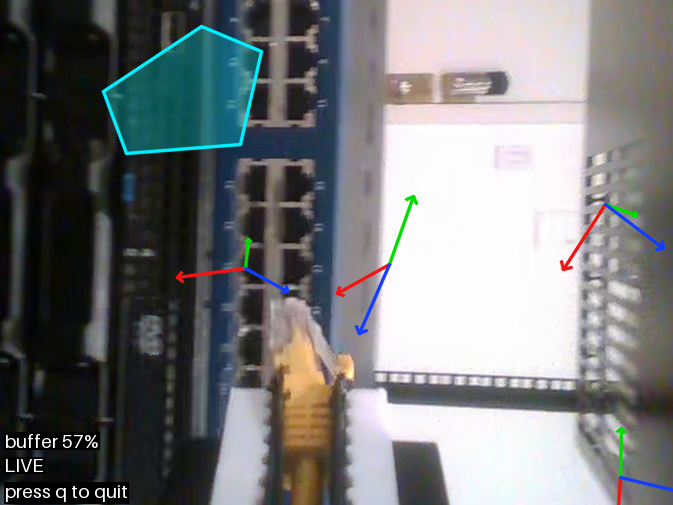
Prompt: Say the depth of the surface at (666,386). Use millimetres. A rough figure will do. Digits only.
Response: 440

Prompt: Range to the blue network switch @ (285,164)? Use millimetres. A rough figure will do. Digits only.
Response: 286

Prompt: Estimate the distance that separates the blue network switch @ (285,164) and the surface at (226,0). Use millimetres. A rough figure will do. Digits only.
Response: 59

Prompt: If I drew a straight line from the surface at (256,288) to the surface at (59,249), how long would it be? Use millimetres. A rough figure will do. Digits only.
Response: 68

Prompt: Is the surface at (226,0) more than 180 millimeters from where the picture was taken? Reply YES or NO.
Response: YES.

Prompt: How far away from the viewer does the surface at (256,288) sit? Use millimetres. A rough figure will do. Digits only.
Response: 289

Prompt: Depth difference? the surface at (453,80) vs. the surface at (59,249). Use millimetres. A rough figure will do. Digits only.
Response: 3025

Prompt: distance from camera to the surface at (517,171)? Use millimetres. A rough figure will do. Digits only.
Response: 3225

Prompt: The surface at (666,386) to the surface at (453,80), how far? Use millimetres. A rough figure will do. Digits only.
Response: 2977

